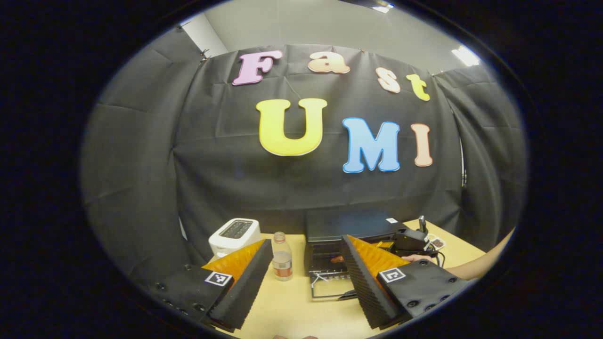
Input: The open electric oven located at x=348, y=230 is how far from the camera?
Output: 426 mm
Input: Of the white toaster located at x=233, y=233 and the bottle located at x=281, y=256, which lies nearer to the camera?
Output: the bottle
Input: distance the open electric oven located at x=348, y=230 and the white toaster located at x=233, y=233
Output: 384 mm
